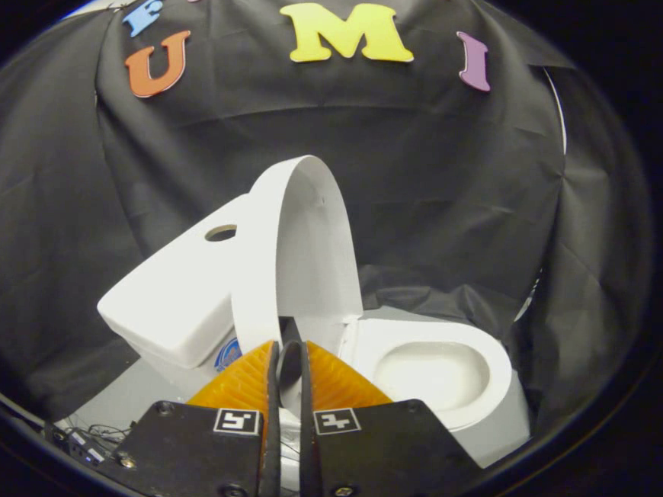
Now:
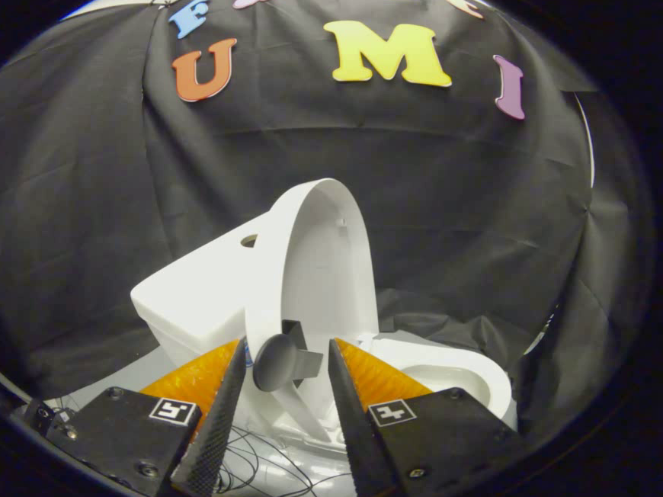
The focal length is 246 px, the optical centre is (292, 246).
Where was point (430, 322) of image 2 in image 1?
[414, 295]
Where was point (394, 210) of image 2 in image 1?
[363, 186]
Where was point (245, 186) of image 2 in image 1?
[207, 176]
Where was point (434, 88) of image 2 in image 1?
[396, 63]
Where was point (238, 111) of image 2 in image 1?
[194, 102]
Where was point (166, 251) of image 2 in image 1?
[136, 255]
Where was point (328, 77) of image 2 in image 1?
[285, 59]
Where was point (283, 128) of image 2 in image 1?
[241, 113]
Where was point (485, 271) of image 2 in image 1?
[463, 240]
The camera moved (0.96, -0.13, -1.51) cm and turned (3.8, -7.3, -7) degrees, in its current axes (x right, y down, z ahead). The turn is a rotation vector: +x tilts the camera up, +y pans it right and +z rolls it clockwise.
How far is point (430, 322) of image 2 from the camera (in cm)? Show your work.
Match in image 1: (414, 295)
Lens distortion: too large to triangulate
Depth by eye ~ 52.9 cm
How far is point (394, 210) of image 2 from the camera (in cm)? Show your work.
Match in image 1: (363, 186)
Lens distortion: too large to triangulate
Depth by eye ~ 49.9 cm
